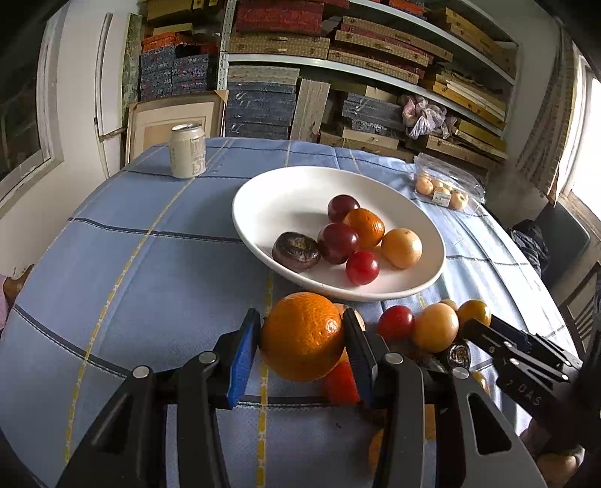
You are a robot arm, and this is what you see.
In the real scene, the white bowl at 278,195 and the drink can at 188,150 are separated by 17.4 cm, point to point.
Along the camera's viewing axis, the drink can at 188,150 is 31.1 cm out.
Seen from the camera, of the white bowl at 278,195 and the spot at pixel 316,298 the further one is the white bowl at 278,195.
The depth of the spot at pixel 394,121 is 111.1 cm.
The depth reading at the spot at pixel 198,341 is 15.8 cm.
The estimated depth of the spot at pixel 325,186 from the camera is 34.6 cm.
